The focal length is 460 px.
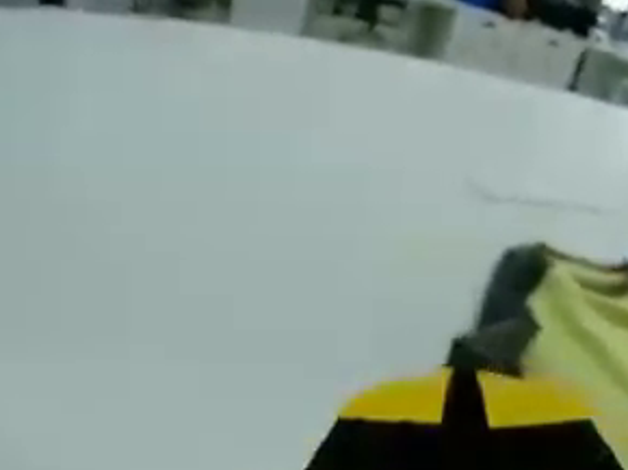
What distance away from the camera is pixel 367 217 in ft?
1.643

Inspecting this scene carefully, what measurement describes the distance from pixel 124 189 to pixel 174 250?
118 mm

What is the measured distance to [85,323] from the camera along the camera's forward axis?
1.109 ft

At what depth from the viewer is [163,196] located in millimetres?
484

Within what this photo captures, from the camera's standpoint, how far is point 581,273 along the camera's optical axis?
44.6 centimetres

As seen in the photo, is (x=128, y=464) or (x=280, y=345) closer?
(x=128, y=464)

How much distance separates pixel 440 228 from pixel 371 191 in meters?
0.095

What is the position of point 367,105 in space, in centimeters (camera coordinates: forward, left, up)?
(76.0, -8.6, 22.0)

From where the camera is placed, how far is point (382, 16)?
407.6 cm

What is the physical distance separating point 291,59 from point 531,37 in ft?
6.080

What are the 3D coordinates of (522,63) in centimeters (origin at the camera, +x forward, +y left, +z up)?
(220.9, -111.9, 94.7)

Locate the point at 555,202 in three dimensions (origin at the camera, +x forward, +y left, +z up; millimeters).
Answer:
(576, -334, 42)

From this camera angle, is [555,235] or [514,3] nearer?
[555,235]

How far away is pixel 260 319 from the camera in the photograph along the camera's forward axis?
37.1cm

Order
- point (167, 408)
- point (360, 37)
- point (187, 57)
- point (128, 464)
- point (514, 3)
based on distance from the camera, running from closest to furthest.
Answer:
point (128, 464) → point (167, 408) → point (187, 57) → point (514, 3) → point (360, 37)

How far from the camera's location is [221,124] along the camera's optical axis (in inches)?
24.79

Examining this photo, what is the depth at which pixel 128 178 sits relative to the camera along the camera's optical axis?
0.498 metres

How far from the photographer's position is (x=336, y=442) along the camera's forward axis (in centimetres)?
8.2

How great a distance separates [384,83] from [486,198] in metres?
0.400

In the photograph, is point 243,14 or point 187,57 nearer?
point 187,57

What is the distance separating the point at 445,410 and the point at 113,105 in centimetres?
67.6

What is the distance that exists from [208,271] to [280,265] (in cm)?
6.7

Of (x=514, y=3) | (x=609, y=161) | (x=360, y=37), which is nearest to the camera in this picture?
(x=609, y=161)
